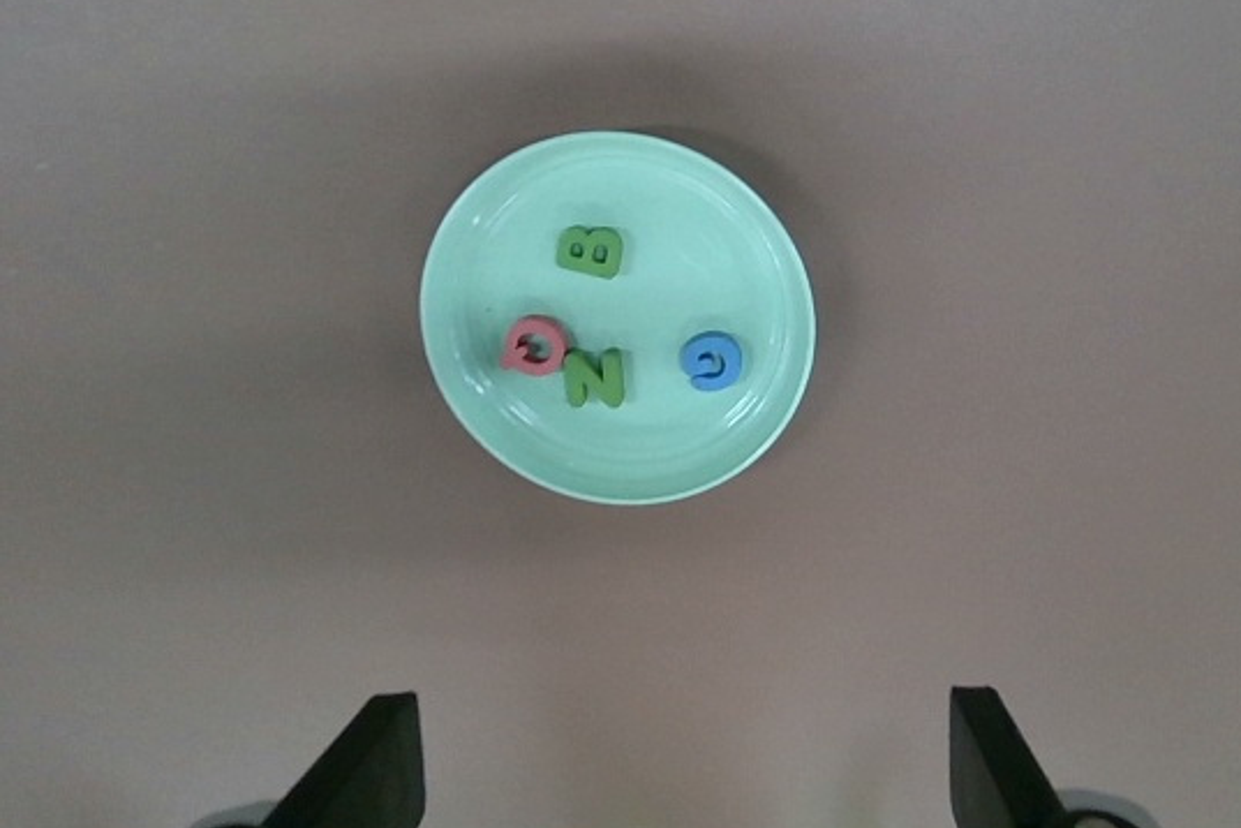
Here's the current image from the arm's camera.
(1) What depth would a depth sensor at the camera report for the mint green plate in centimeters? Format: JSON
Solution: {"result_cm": 45}
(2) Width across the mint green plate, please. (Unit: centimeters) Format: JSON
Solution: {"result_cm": 20}
